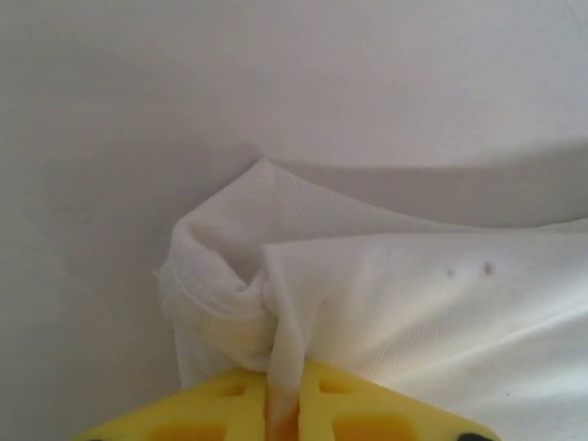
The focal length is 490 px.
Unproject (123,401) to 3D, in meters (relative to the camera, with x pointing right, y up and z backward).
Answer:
(-0.032, -0.034, -0.092)

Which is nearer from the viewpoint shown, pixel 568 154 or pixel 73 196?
pixel 73 196

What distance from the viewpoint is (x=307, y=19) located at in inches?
3.91

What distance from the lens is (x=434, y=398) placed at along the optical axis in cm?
11.5

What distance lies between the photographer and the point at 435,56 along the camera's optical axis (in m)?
0.109

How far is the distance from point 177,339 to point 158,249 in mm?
18

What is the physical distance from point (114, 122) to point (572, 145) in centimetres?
10.7

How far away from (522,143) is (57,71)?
103 mm

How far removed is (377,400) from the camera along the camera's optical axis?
0.248ft

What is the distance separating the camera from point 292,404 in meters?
0.083

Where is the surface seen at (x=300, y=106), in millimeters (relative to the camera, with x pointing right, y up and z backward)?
(1, 23, -100)

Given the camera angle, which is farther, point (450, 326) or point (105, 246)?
point (450, 326)

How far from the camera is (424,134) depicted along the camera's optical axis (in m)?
0.109

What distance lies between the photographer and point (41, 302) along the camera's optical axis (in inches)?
3.42

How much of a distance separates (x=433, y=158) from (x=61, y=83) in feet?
0.255

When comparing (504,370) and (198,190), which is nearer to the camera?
(198,190)

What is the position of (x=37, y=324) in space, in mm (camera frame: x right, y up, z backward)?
(-47, -19, -87)

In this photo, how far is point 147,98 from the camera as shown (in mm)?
90

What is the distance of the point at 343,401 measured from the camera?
0.075 m

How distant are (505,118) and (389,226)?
40 mm

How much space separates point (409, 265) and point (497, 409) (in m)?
0.044
